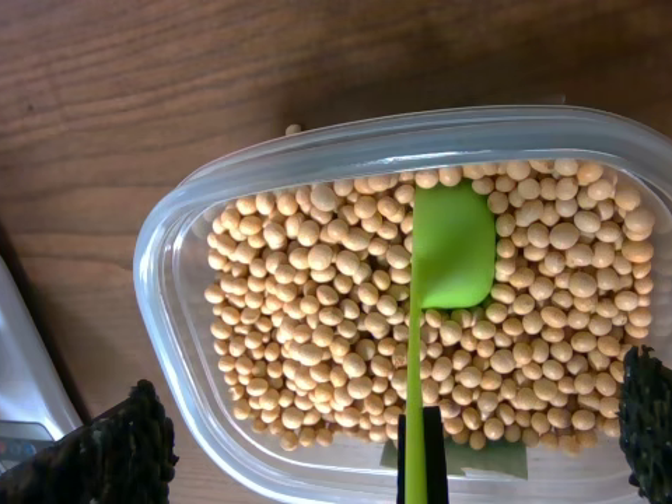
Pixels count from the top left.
1. If the scale @ column 4, row 410 were picked up and set down at the green spoon @ column 452, row 277, which way would it have moved across the image: left or right?
right
2. Is the scale @ column 4, row 410 down or up from the green spoon @ column 452, row 277 as it appears in the image?
down
3. Toward the scale @ column 4, row 410: does the green spoon @ column 452, row 277 go closer to the camera or farther from the camera?
farther
